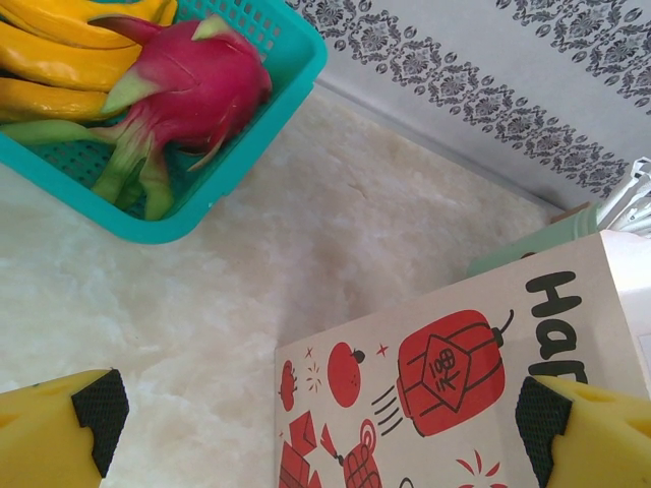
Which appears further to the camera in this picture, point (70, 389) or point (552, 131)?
point (552, 131)

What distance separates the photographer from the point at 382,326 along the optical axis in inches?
8.46

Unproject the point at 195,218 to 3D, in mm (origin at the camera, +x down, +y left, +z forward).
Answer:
(-18, 74, 242)

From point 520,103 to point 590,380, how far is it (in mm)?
491

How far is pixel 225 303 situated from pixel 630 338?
0.283 m

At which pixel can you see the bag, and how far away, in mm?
(448, 398), 167 mm

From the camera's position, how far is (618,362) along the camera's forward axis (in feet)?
0.376

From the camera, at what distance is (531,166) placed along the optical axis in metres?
0.611

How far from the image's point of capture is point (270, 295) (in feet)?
1.183

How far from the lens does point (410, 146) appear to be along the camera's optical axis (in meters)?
0.531

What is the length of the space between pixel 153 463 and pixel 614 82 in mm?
619

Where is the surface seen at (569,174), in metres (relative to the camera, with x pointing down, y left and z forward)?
(-0.114, -0.390, 0.617)

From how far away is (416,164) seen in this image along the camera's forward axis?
524mm

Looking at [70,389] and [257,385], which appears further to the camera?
[257,385]

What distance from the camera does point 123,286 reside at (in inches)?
12.11

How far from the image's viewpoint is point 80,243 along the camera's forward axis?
0.305m

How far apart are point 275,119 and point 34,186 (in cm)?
19.3

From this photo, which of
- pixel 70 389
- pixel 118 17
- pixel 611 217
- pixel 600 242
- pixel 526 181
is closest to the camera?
pixel 70 389
